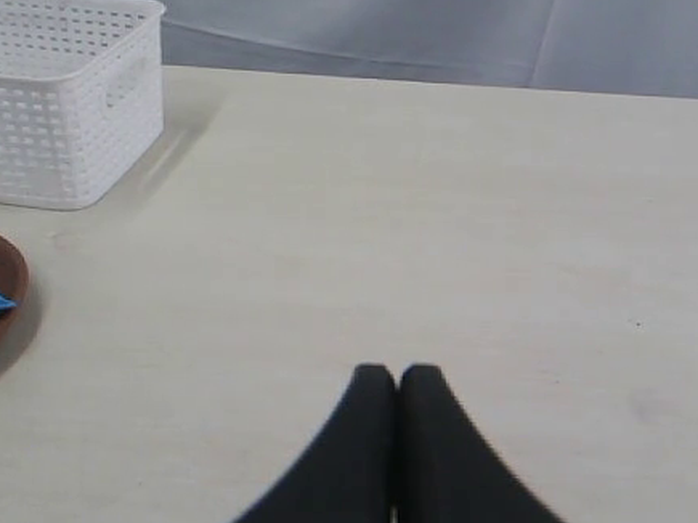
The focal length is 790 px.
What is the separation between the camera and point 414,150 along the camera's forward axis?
577mm

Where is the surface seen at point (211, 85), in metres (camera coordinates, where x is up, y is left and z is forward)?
(0.147, 0.115, 0.660)

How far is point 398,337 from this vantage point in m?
0.410

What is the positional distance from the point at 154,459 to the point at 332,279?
0.147 m

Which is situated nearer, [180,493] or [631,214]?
[180,493]

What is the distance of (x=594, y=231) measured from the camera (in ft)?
1.620

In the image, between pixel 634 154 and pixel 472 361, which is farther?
pixel 634 154

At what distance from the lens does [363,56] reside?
0.877 meters

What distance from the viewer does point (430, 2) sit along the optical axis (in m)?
0.824

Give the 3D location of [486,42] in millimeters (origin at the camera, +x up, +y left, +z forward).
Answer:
(235, -148, 836)

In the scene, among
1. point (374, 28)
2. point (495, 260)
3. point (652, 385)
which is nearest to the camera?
point (652, 385)

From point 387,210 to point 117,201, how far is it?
17.3 cm

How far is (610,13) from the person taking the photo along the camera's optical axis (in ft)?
2.626

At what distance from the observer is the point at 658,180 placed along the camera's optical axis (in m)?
0.548

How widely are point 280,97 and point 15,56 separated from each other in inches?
7.80

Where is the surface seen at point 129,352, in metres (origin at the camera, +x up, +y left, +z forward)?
(-0.045, 0.108, 0.399)

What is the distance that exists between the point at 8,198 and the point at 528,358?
33.0cm

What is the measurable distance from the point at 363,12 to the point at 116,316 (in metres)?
0.539

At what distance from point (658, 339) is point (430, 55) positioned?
0.524 metres

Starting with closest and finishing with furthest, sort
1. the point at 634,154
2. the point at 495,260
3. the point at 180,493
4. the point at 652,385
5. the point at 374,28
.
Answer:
the point at 180,493 < the point at 652,385 < the point at 495,260 < the point at 634,154 < the point at 374,28

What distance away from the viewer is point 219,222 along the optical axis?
1.628ft

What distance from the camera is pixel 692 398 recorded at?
0.379 m

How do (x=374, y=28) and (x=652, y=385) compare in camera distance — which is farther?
(x=374, y=28)
